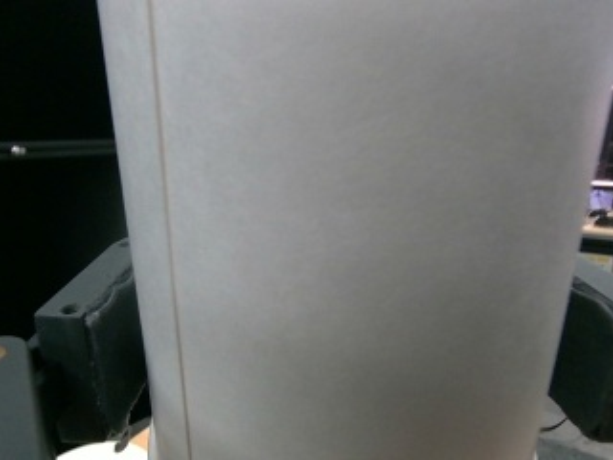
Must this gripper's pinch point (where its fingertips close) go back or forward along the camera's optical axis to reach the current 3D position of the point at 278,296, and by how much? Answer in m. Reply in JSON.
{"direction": "back", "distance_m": 0.062}

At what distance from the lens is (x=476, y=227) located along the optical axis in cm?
4.8

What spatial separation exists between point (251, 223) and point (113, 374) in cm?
4.2

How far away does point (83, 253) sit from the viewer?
3.673ft

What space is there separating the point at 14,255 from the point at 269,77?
3.780 feet

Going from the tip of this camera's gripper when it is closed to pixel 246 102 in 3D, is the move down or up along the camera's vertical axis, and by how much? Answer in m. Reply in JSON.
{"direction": "up", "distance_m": 0.020}

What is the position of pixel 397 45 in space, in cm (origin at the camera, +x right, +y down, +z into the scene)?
(0.9, -1.9, 4.2)

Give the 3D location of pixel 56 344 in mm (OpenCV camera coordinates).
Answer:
(-39, 18, 63)

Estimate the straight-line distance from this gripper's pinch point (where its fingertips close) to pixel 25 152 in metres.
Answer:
1.065

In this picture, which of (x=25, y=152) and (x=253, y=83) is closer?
(x=253, y=83)

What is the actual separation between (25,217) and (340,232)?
3.757 ft

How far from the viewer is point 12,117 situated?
3.010ft

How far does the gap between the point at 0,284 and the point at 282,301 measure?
1.148 m

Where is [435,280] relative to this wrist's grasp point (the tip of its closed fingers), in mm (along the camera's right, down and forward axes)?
(9, 0, -63)

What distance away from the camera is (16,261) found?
38.14 inches

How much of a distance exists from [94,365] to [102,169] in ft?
3.939

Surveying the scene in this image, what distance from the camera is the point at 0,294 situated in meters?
0.949

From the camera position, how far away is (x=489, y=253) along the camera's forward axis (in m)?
0.049

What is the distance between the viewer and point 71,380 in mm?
65

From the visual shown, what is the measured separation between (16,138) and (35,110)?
84mm

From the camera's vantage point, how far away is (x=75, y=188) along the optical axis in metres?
1.071

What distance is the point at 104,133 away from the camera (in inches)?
44.15

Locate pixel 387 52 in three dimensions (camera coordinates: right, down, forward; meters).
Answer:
(0.008, -0.018, 0.042)

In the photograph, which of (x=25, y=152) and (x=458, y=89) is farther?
(x=25, y=152)
